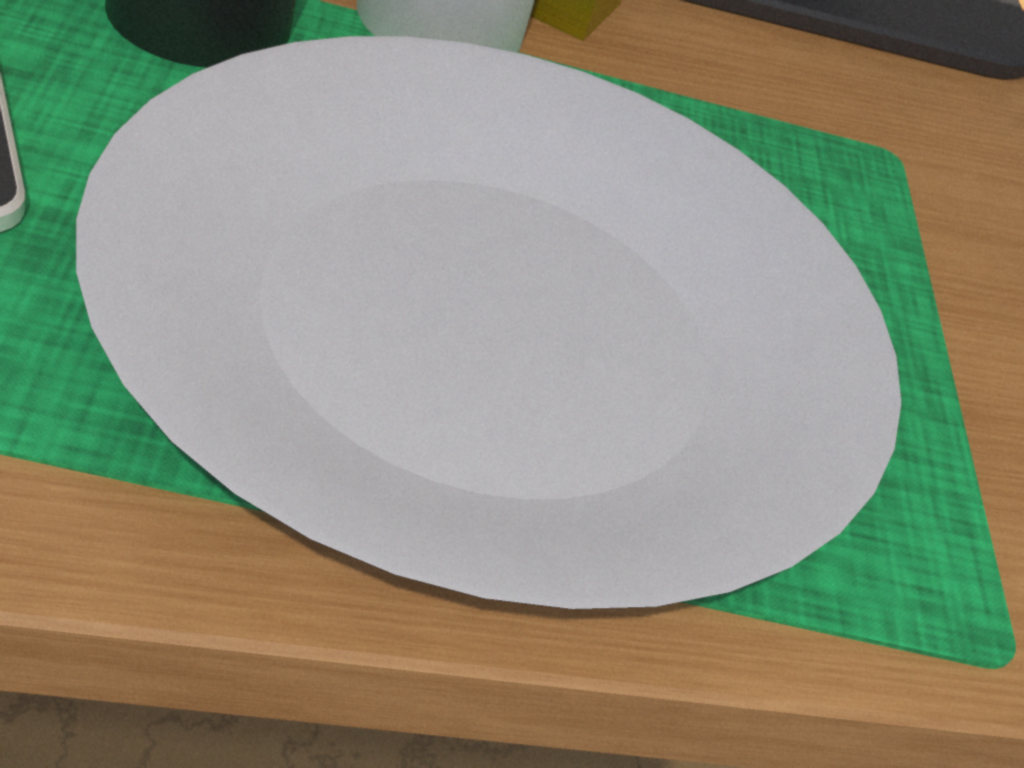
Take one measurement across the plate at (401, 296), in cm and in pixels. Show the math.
Physical size ≈ 21.3 cm
Opposite edges: (81, 202), (894, 442)
Apparent size = √((894 - 81)² + (442 - 202)²) = 848 px
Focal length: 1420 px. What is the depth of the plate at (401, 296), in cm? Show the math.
Depth = focal length · physical size / apparent size = 1420 · 21.3 / 848 = 35.7 cm
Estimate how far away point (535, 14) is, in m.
0.523
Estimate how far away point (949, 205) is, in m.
0.502
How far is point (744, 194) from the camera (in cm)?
43.5
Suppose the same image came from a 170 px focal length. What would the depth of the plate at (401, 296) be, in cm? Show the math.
Depth = focal length · physical size / apparent size = 170 · 21.3 / 848 = 4.3 cm
